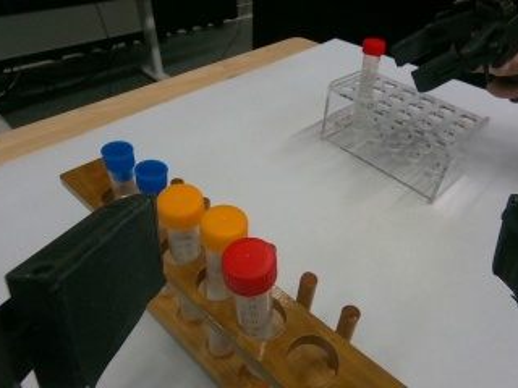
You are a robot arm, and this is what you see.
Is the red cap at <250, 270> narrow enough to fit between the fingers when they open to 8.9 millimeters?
No.
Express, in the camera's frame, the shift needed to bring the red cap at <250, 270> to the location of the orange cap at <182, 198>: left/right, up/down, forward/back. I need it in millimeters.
36 to the left, 27 up, 32 forward
